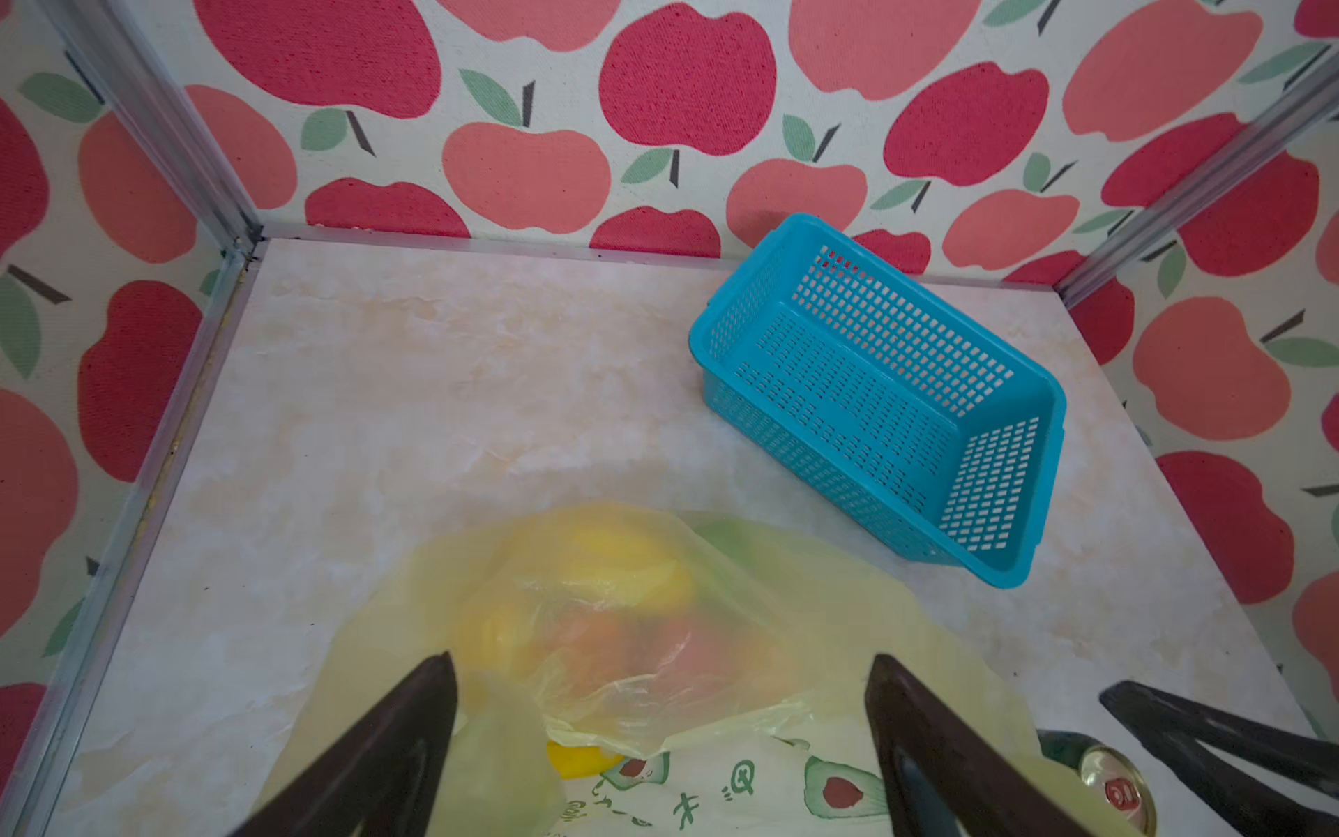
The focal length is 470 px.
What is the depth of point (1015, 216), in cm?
66.8
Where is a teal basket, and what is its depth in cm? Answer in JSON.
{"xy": [853, 373], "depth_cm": 59.4}
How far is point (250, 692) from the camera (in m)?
0.348
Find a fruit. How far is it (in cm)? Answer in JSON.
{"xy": [1215, 507], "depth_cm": 61.9}
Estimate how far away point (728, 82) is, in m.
0.487
